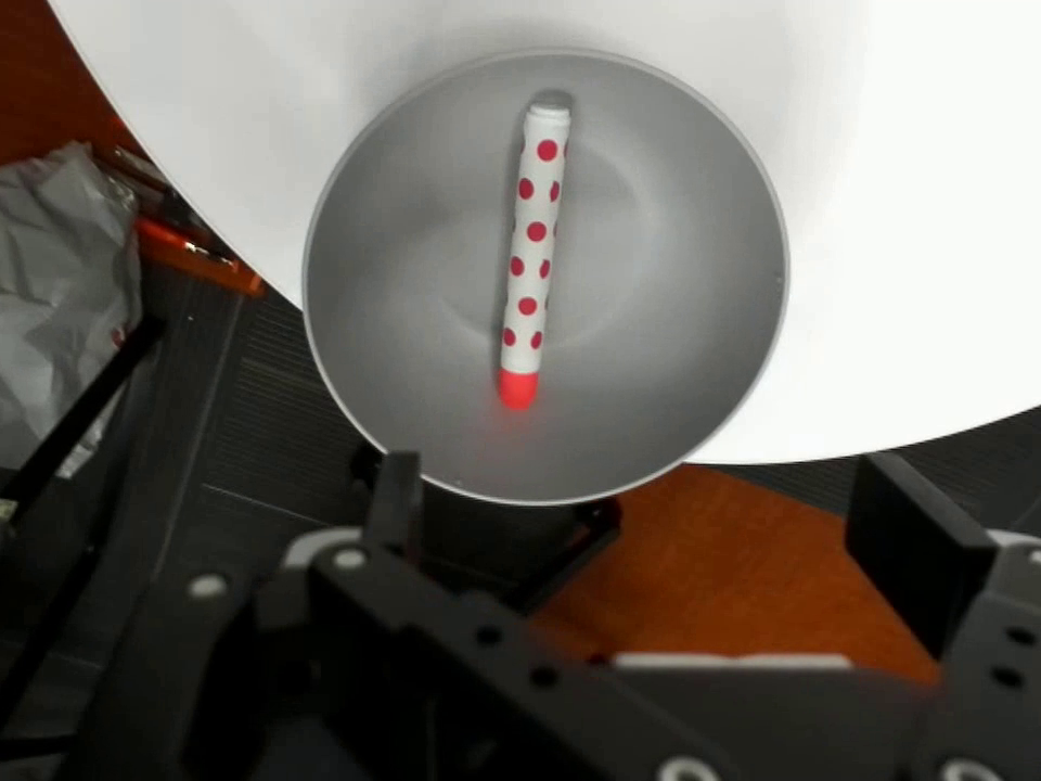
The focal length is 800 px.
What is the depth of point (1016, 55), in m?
0.301
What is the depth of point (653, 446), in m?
0.316
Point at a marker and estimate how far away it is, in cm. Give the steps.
Position in the image: (531, 255)
Edges: (511, 408), (549, 105)
Apparent size = √((549 − 511)² + (408 − 105)²) = 305 px
True size ≈ 12.3 cm
Distance = focal length × true size ÷ apparent size = 800 × 12.3 ÷ 305 = 32.3 cm
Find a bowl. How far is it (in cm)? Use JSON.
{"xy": [682, 270], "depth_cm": 32.6}
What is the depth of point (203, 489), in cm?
129.4
